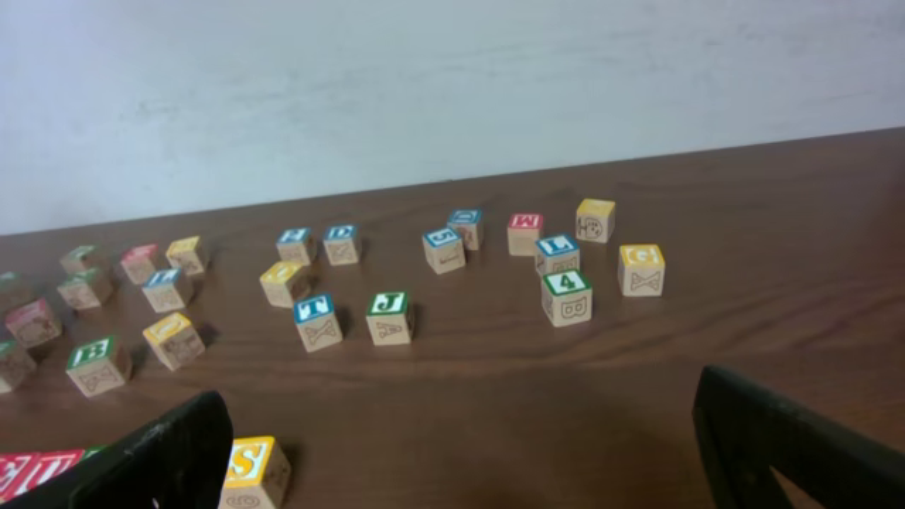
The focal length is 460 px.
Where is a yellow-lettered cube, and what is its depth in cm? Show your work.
Location: (174, 340)
Opposite edges: (161, 320), (188, 362)
Size in the image = sqrt((188 - 161)^2 + (362 - 320)^2) = 50 px
Real size: about 4.1 cm
Depth = focal length * real size / size in the image = 460 * 4.1 / 50 = 37.7 cm
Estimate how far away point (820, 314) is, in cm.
32.4
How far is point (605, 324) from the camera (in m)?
0.346
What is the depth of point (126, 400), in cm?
34.8
